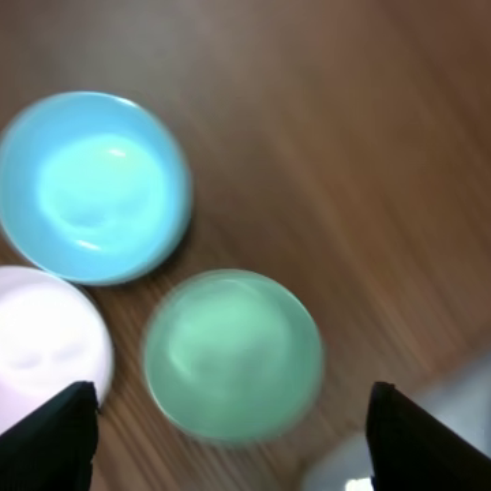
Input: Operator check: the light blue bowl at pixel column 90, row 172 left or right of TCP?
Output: left
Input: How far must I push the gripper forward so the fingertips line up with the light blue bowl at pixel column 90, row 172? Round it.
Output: 24 cm
